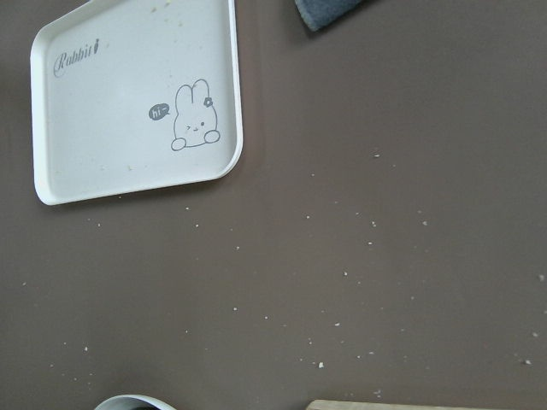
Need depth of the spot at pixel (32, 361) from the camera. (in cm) 50.9 centimeters
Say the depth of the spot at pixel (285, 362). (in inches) 13.0 inches
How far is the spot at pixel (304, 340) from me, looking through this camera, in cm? 32.3 centimeters
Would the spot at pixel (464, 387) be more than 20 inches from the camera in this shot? no
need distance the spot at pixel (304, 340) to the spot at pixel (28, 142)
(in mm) 449 millimeters
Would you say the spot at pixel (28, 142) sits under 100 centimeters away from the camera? yes
